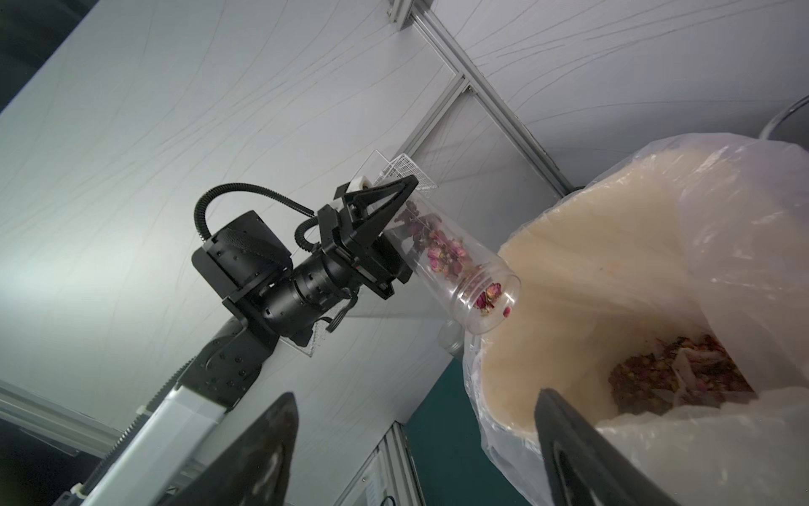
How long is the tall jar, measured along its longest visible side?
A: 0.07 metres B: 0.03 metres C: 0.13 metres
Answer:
C
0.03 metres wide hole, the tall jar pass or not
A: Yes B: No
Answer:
B
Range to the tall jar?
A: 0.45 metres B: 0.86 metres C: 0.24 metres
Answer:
C
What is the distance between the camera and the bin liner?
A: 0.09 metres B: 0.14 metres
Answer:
B
